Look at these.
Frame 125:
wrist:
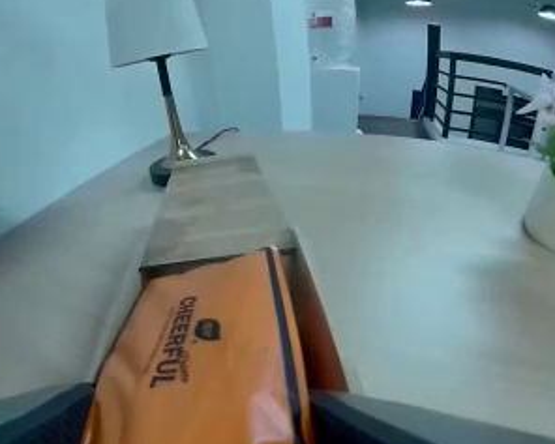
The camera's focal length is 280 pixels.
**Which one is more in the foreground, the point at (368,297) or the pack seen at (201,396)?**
the pack seen at (201,396)

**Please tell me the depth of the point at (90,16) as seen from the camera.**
~19.0 inches

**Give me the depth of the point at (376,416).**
~2.7 inches

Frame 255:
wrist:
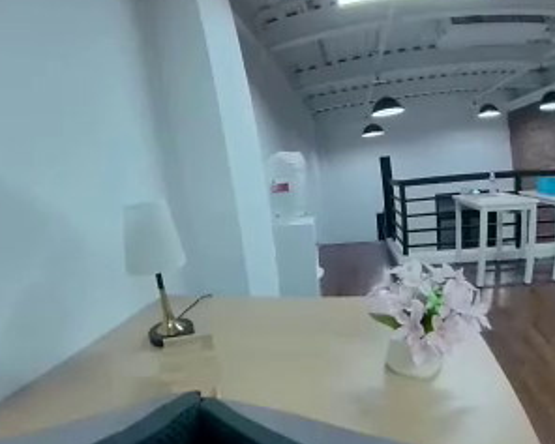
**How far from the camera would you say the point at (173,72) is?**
~46.9 inches

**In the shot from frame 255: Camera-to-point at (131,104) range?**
~38.8 inches

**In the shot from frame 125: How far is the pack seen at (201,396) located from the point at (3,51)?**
~24.9 inches

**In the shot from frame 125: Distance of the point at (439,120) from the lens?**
~120.1 inches

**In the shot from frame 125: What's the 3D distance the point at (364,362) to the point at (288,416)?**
~5.4 inches

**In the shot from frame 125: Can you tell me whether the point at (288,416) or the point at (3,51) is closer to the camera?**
the point at (288,416)

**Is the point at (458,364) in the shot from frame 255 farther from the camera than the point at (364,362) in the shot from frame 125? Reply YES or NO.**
YES

